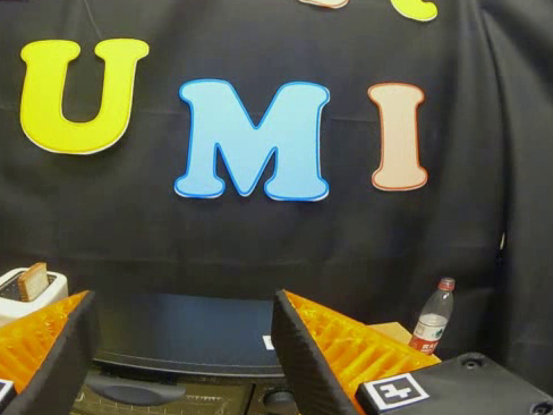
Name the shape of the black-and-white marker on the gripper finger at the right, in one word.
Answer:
Square
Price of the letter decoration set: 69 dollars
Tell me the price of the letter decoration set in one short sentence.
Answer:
The letter decoration set costs 69 dollars.
Depth reading at the red cap near column 448, row 285? (Unit: cm)
Answer:
63.4 centimeters
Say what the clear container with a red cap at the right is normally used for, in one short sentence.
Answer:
It is a bottle, normally used for holding a drink.
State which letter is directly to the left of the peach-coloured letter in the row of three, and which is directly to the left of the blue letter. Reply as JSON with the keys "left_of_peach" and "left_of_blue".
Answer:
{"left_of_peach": "M", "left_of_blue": "U"}
